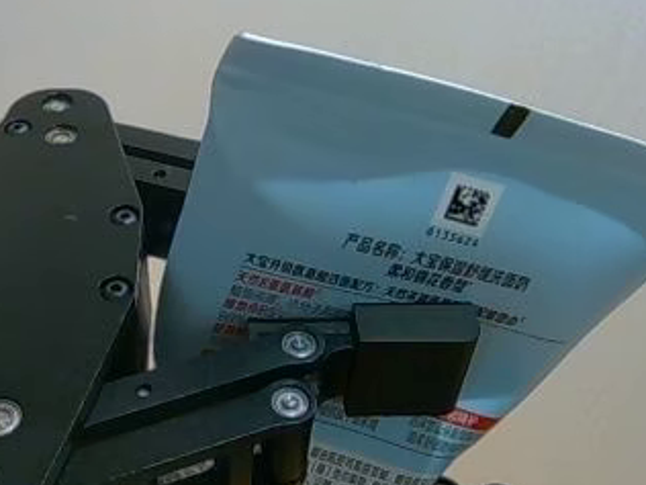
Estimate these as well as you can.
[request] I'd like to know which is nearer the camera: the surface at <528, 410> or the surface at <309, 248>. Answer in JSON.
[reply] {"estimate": "surface at <309, 248>"}
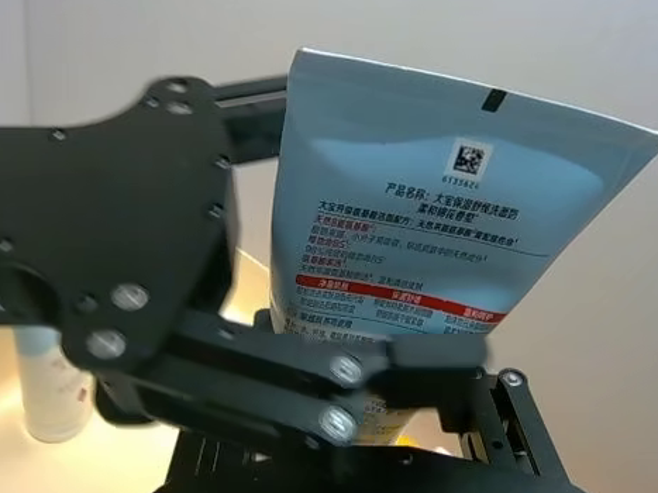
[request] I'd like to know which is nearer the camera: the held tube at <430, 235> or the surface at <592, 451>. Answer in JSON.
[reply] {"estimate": "held tube at <430, 235>"}
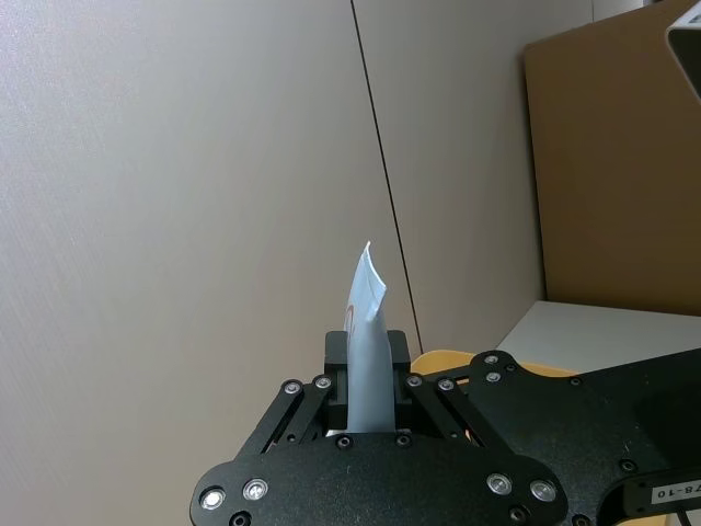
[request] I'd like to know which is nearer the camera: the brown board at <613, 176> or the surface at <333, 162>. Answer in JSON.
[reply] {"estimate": "surface at <333, 162>"}
